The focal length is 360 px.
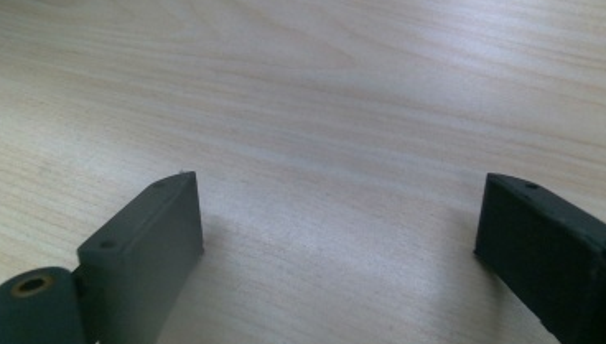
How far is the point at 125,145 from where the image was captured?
12.8 centimetres

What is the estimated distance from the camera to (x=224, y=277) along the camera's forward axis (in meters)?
0.11

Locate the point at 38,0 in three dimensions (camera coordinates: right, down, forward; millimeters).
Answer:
(-124, -80, 168)

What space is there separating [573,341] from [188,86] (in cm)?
13.9

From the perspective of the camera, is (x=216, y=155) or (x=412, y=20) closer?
(x=216, y=155)

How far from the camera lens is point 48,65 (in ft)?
0.49

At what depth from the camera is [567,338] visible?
69 millimetres

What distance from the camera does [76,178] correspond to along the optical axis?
0.401 ft

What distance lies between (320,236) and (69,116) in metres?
0.10

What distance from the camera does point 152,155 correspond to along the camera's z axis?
126 mm

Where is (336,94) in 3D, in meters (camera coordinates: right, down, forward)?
(0.013, -0.030, 0.139)

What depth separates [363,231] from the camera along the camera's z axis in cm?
11.5

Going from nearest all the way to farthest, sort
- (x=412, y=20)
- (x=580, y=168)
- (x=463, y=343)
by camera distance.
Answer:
(x=463, y=343)
(x=580, y=168)
(x=412, y=20)

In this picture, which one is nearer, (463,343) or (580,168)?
(463,343)

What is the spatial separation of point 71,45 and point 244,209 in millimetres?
110

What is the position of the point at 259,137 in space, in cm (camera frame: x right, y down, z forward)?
(-1.6, -1.3, 13.0)

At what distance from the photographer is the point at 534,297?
0.253 feet

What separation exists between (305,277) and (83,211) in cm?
7.5

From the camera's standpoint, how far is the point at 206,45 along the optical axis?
0.15m

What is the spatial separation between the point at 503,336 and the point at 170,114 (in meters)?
0.13

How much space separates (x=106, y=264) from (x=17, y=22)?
0.16 meters

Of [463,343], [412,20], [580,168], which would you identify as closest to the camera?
[463,343]

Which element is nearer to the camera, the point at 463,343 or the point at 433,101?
the point at 463,343
